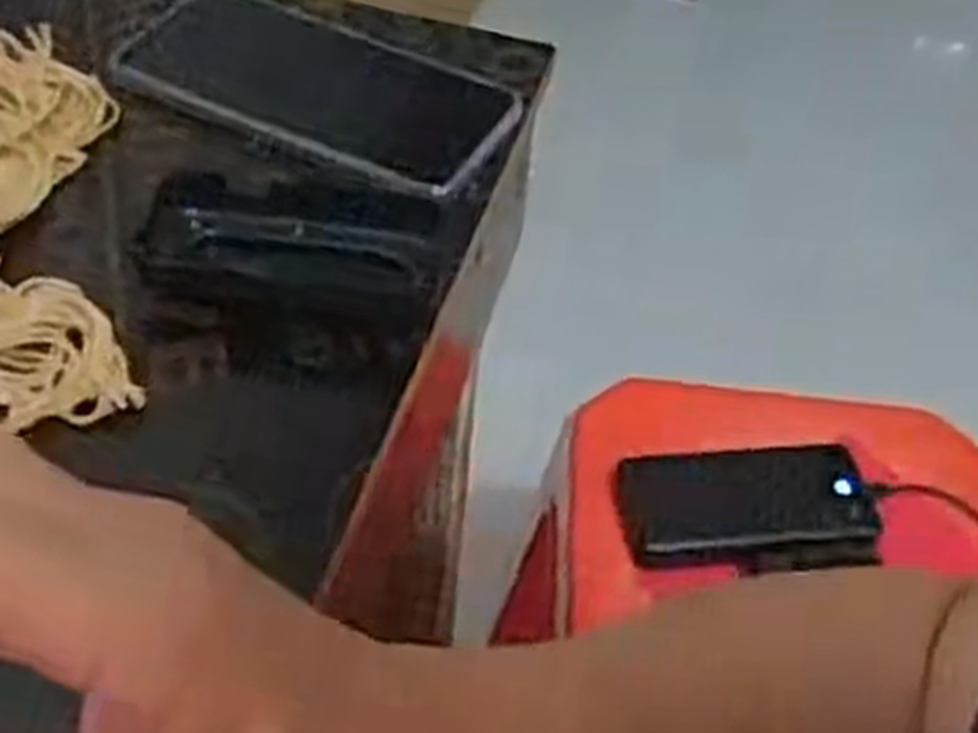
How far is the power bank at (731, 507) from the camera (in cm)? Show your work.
Edge pixels: (617, 517), (878, 500)
True span ~ 16.4 cm
Apparent span = sqrt((878 - 617)**2 + (517 - 500)**2) = 262 px
Focal length ~ 1310 px
Distance from the camera = focal length * true span / apparent span = 1310 * 16.4 / 262 = 82.0 cm
